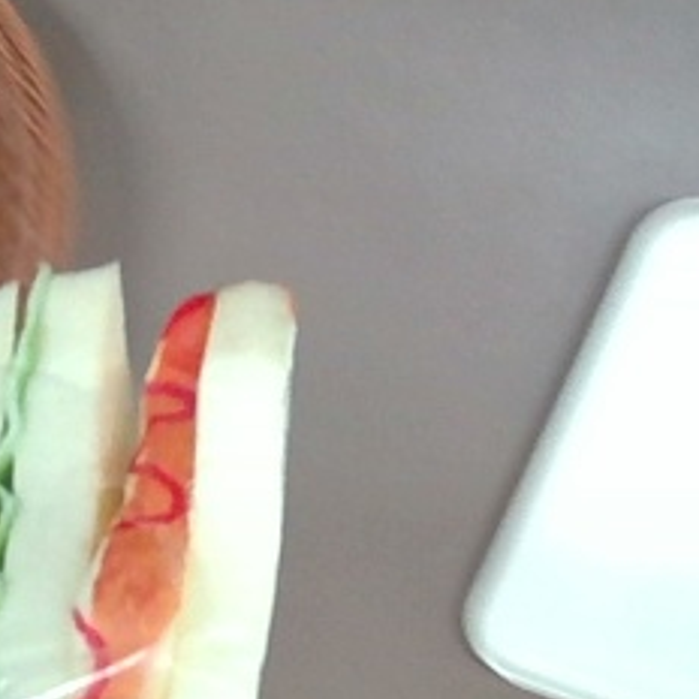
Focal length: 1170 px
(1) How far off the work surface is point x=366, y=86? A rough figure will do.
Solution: It's 0 mm up.
